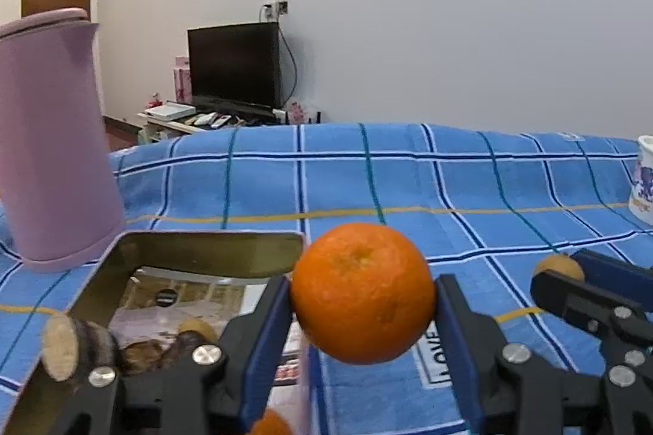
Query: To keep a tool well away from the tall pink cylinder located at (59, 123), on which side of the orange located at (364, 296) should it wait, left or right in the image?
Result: right
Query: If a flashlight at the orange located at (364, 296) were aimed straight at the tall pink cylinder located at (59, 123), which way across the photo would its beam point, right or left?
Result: left
